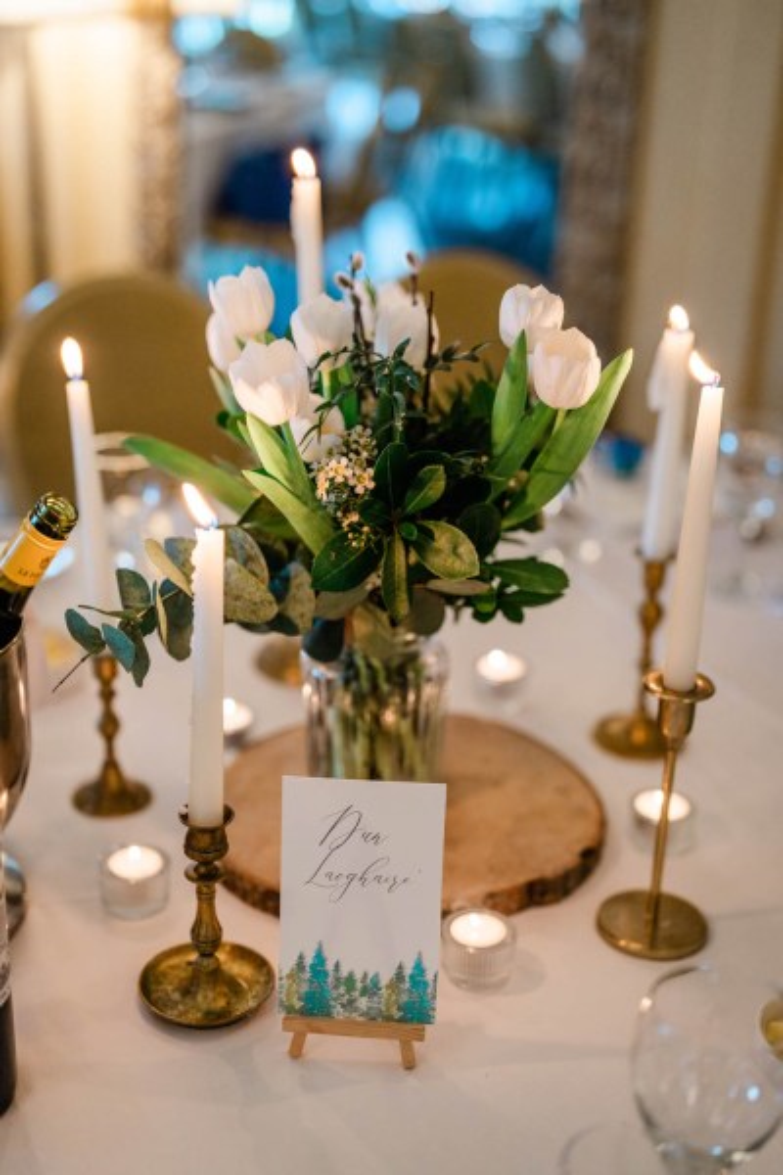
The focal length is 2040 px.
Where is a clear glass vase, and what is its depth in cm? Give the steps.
Pixel: (376, 711)
Opposite edges: (308, 764), (447, 658)
Span in pixels = √((447 − 308)² + (764 − 658)²) = 175 px
Real span ≈ 12.8 cm
Depth = focal length × real span ÷ span in pixels = 2040 × 12.8 ÷ 175 = 149.2 cm
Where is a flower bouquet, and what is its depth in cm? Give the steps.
Pixel: (372, 496)
Opposite edges: (141, 680), (517, 288)
Span in pixels = √((517 − 141)² + (680 − 288)²) = 543 px
Real span ≈ 37.5 cm
Depth = focal length × real span ÷ span in pixels = 2040 × 37.5 ÷ 543 = 140.9 cm
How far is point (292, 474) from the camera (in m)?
1.393
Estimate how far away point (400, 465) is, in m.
1.352
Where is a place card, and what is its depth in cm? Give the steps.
Pixel: (361, 899)
Opposite edges: (359, 1019), (361, 780)
Span in pixels = √((361 − 359)² + (1019 − 780)²) = 239 px
Real span ≈ 15.1 cm
Depth = focal length × real span ÷ span in pixels = 2040 × 15.1 ÷ 239 = 128.9 cm
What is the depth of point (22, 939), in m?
1.440
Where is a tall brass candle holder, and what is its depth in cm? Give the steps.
Pixel: (650, 905)
Opposite edges: (648, 958), (697, 674)
Span in pixels = √((697 − 648)² + (958 − 674)²) = 288 px
Real span ≈ 20.4 cm
Depth = focal length × real span ÷ span in pixels = 2040 × 20.4 ÷ 288 = 144.5 cm
